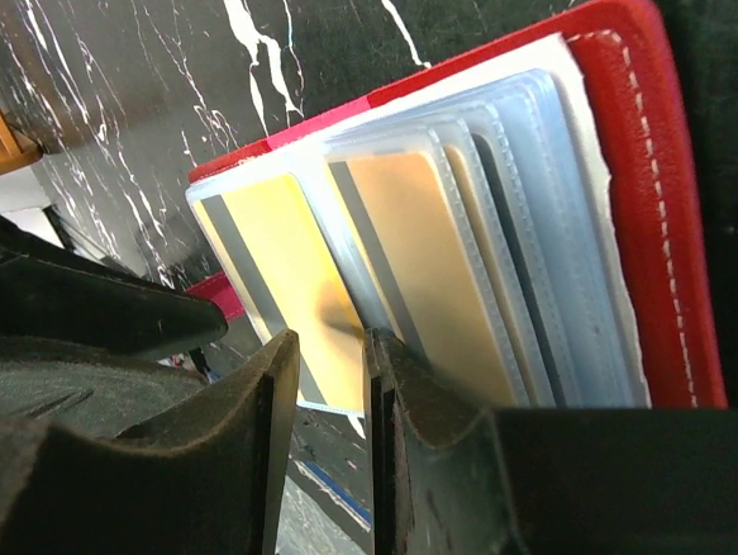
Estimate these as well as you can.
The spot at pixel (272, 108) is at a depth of 13.9 cm.
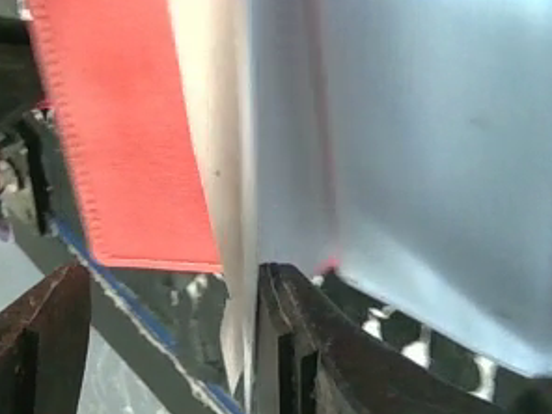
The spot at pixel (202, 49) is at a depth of 14.5 cm.
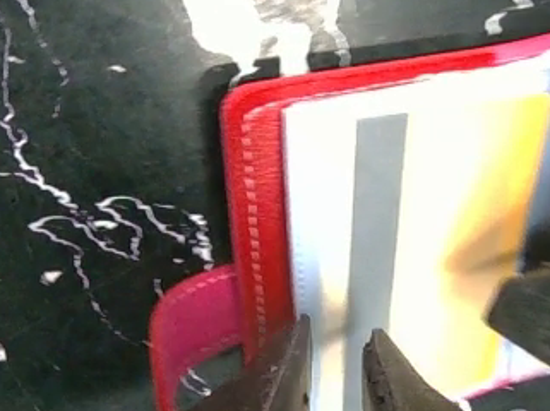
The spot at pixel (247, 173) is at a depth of 13.6 cm.
